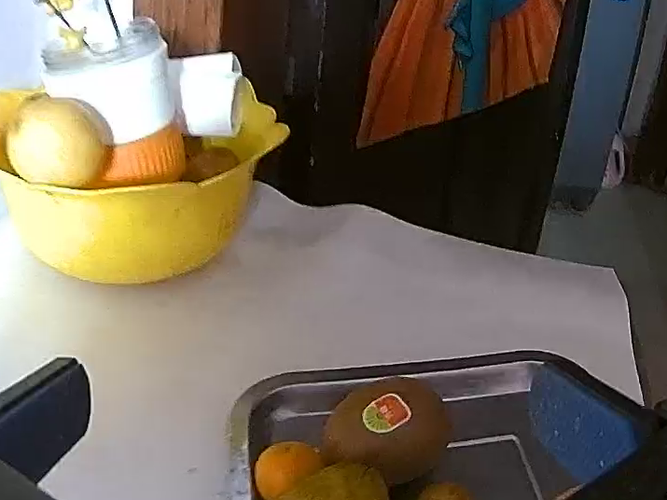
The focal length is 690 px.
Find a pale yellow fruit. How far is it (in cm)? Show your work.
Location: (57, 145)
Opposite edges: (51, 185), (65, 98)
Apparent span = √((65 - 51)² + (185 - 98)²) = 88 px
Real span ≈ 4.9 cm
Depth = focal length · real span / apparent span = 690 · 4.9 / 88 = 38.4 cm
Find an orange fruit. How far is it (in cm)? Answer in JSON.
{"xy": [284, 465], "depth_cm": 29.8}
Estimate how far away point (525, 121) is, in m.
1.28
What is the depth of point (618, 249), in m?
1.82
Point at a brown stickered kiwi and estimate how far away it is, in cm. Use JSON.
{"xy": [388, 423], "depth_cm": 30.5}
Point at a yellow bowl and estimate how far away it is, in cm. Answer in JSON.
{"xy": [118, 234], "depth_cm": 40.5}
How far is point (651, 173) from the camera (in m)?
2.27
